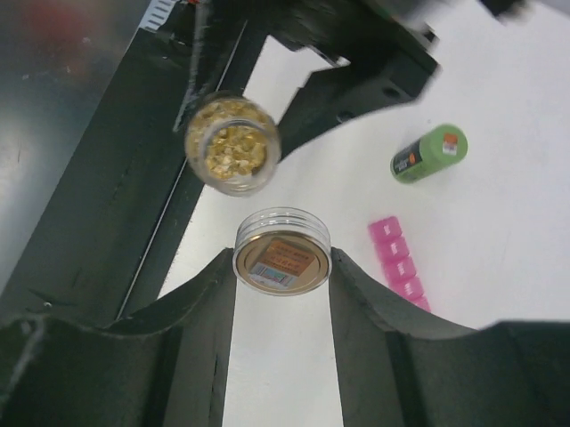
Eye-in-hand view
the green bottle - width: 0.045 metres.
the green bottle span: 0.108 metres.
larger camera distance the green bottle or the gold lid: The green bottle.
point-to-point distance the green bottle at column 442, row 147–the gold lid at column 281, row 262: 0.338 metres.
